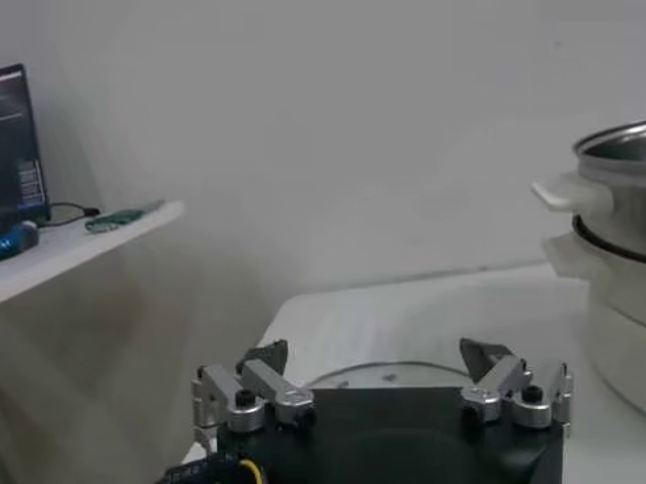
The distance between the camera and point (x=524, y=337) comes out to 0.496 meters.
Point (x=12, y=80) lies at a distance from point (x=524, y=337) of about 0.881 meters.
Looking at point (x=61, y=375) and point (x=611, y=296), the camera sits closer to point (x=611, y=296).
